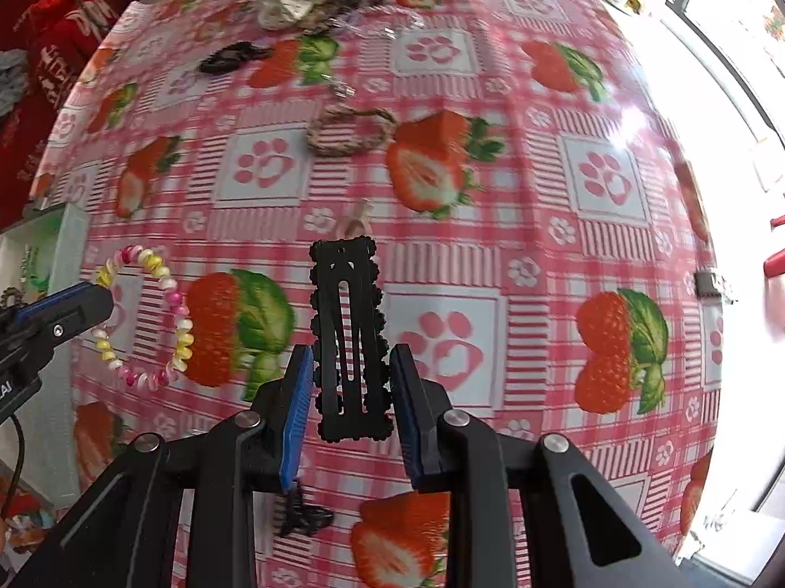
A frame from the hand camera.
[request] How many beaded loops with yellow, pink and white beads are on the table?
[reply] There is one beaded loop with those colours.
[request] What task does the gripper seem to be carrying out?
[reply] It seems to be picking up or moving a small accessory over a table.
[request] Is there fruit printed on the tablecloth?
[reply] Yes, the tablecloth has fruit printed on it.
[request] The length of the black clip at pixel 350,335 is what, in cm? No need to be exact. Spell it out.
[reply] eight centimetres
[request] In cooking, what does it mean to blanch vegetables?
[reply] It means briefly boiling them and then cooling them quickly, often in ice water.
